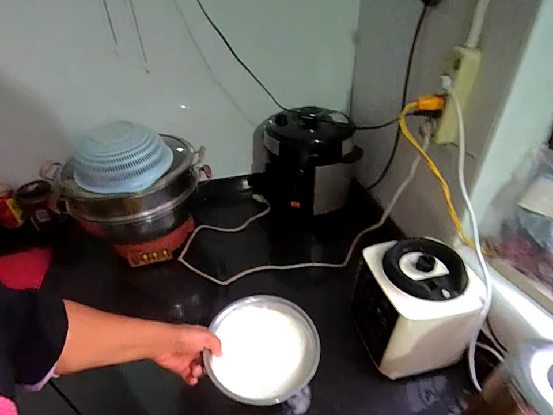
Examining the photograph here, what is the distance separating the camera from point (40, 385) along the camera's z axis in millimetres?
426

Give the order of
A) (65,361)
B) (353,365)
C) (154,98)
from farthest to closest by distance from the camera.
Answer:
(154,98), (353,365), (65,361)

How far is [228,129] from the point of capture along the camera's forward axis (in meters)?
1.121

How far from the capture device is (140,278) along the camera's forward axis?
3.415 ft

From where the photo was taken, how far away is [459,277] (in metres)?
0.571

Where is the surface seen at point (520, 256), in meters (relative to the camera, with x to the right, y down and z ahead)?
(0.450, 0.091, 0.605)

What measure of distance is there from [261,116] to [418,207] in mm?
551

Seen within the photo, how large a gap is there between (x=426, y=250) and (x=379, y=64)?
76.2 cm

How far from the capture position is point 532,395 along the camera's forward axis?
1.260 feet

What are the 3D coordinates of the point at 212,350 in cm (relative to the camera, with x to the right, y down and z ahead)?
(-11.6, 26.1, 59.9)

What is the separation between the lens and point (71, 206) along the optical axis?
74.1 centimetres

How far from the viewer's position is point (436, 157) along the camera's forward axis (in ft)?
2.223

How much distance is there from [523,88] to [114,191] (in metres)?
0.779

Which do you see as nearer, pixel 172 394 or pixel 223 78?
pixel 223 78

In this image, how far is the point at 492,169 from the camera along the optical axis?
0.621 m

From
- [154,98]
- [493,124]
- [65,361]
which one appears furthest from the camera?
[154,98]

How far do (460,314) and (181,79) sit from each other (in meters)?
0.961

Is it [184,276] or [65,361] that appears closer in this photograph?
[65,361]

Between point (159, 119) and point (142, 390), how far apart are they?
99.7cm

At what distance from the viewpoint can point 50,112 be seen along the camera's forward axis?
2.937ft

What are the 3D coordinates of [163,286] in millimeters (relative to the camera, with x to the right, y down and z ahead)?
(-366, 256, 1066)

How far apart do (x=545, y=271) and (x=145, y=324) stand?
68.6 cm

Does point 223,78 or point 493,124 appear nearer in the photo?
point 493,124
